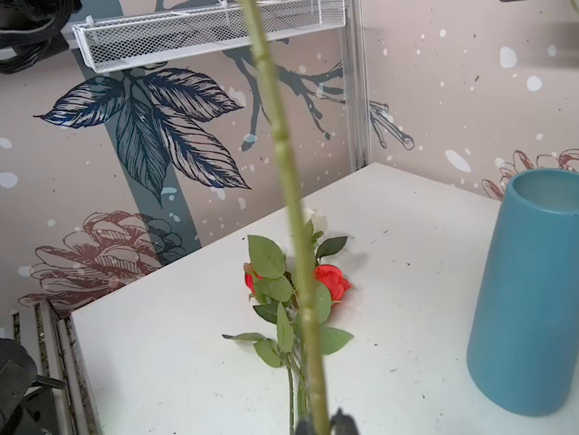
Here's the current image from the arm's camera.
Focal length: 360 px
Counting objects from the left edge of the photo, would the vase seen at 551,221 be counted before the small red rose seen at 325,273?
no

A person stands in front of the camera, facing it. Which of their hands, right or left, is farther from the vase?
right

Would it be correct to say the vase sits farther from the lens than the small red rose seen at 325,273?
no

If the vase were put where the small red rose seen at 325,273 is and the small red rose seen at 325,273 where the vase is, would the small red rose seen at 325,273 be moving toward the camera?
yes

